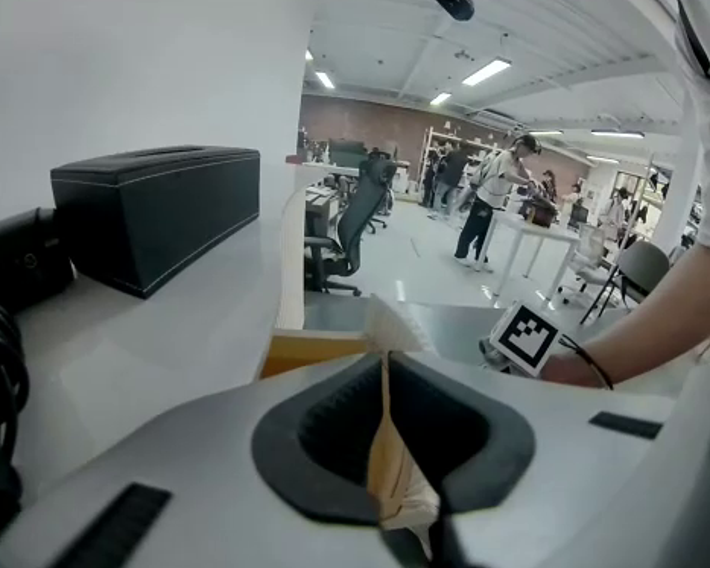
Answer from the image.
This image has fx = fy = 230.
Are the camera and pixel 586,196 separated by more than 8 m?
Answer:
no
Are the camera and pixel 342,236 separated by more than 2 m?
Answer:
no
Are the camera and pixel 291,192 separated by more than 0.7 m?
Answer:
no
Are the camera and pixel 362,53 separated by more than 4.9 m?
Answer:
no
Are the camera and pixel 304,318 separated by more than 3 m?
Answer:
no
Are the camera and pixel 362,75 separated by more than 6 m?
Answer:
no
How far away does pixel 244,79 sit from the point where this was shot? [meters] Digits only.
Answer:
0.81
